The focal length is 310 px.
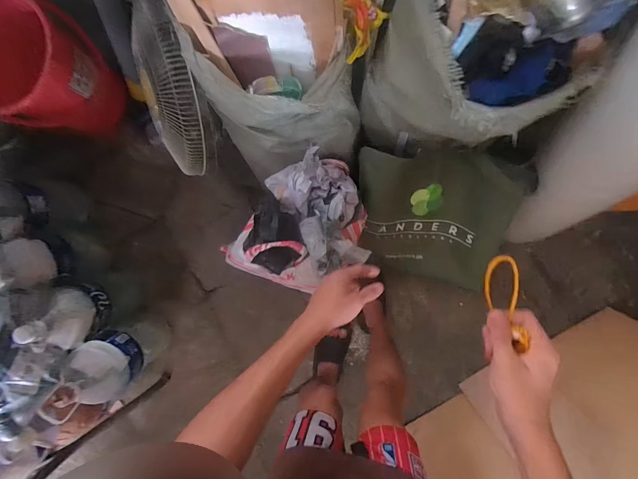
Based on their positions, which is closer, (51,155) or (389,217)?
(389,217)

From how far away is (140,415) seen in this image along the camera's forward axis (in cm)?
114.7

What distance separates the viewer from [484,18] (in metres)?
0.415

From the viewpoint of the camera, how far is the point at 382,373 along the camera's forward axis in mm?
734

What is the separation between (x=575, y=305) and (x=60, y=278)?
1652 millimetres

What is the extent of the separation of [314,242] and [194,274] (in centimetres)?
68.1

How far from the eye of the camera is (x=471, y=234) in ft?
2.797

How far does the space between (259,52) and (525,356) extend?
2.010 ft

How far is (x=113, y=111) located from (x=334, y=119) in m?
0.805

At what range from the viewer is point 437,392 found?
112.4 centimetres

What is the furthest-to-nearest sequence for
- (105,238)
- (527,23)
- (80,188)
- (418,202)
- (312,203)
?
(80,188) → (105,238) → (418,202) → (312,203) → (527,23)

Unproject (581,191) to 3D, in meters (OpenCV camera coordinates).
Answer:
(0.539, -0.098, 0.645)

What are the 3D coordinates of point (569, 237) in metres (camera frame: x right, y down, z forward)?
(0.823, -0.005, 1.033)

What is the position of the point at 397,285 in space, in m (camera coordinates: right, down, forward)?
(0.281, 0.165, 1.121)

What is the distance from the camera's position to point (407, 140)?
719 mm

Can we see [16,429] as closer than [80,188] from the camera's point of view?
Yes

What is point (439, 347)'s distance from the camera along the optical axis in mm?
1127

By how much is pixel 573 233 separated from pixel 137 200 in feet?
5.100

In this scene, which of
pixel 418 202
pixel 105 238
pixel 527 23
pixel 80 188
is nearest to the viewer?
pixel 527 23

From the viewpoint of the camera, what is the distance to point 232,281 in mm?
1195

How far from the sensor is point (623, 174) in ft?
1.861

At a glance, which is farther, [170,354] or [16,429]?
[170,354]

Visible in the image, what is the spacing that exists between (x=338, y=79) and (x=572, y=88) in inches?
14.12
